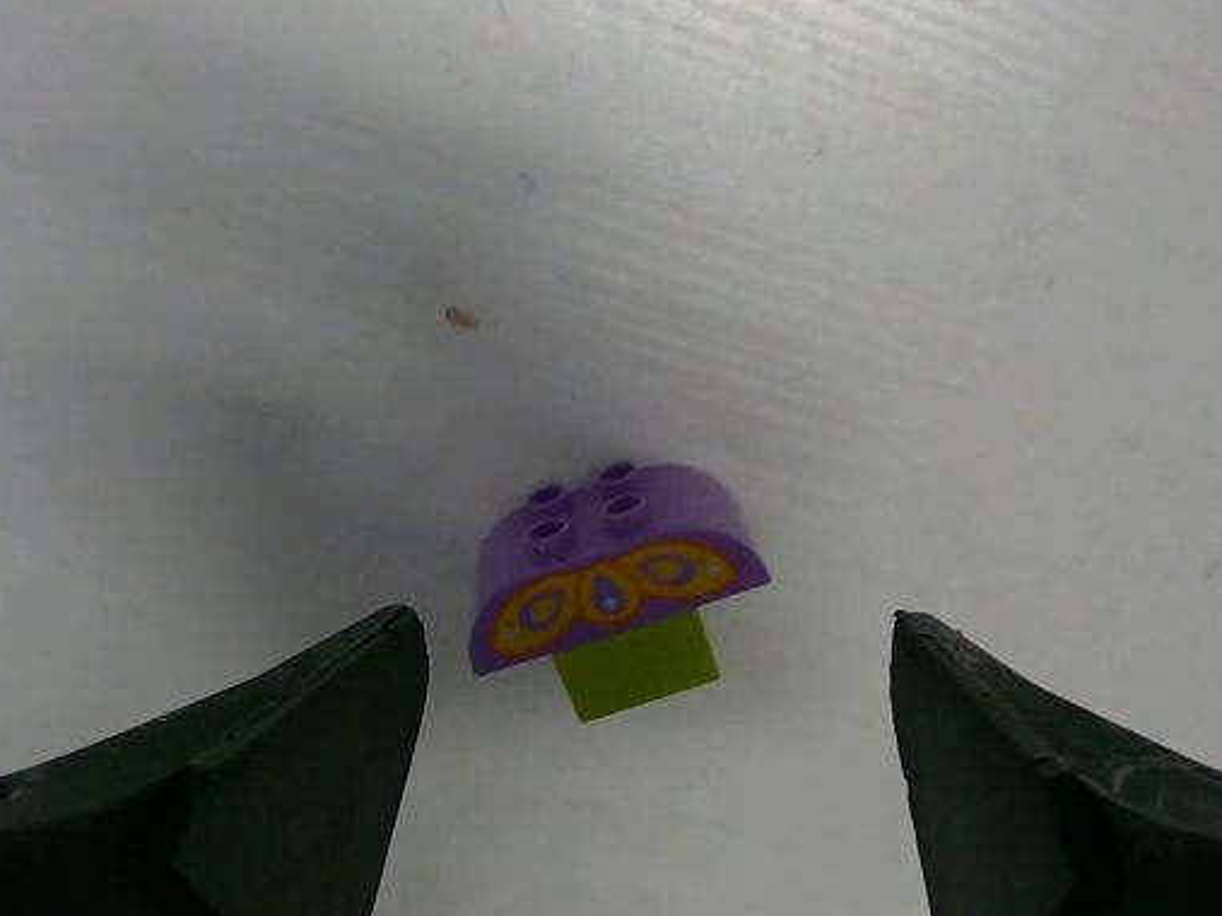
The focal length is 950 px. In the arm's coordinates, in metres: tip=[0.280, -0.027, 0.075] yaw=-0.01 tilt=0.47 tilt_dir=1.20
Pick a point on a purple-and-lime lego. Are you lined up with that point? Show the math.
Purple-and-lime lego: pixel (606, 558)
Where the gripper would land: (626, 521)
Error right in the picture ~ -0.004 m
Error up in the picture ~ -0.006 m
Picture right, in the arm's axes = (cos(yaw), sin(yaw)) = (cos(-0.01), sin(-0.01)) = (1.000, -0.010)
Picture up, in the arm's axes = (-sin(yaw), cos(yaw)) = (0.010, 1.000)
Move = error right * picture right + error up * picture up = -0.004 * (1.000, -0.010) + (-0.006) * (0.010, 1.000) = (-0.004, -0.006) m
Target = tip + move = (0.280, -0.027) + (-0.004, -0.006) = (0.276, -0.033) m
Length of the move = sqrt((-0.004)**2 + (-0.006)**2) = 0.007 m
Lined up (within 0.02 m)? 0.007 < 0.02, so yes
